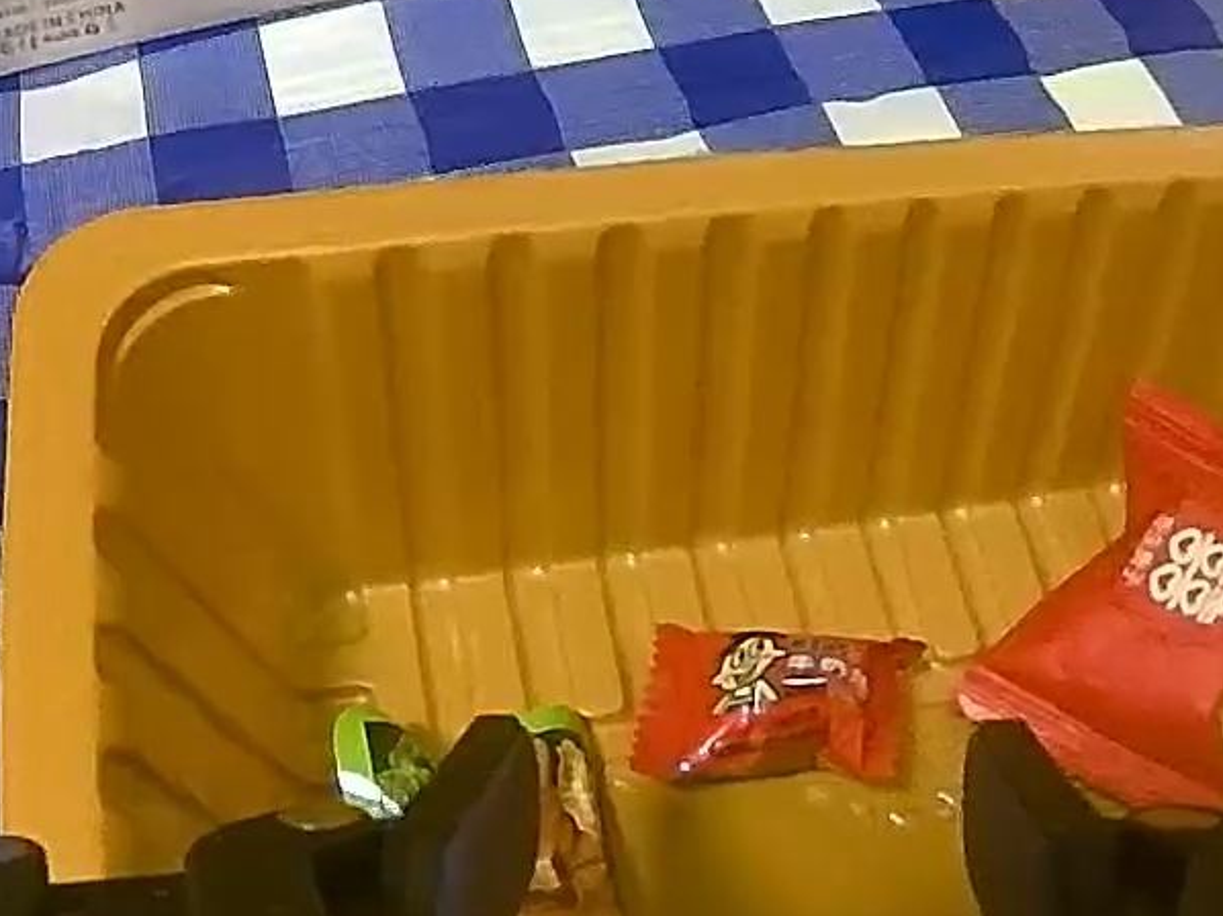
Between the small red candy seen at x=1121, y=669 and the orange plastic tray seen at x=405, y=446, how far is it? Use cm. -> Around 11.7 centimeters
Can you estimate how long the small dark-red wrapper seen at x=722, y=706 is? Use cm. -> Around 4.1 centimeters
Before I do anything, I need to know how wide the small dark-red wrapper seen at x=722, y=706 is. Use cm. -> Around 2.2 centimeters
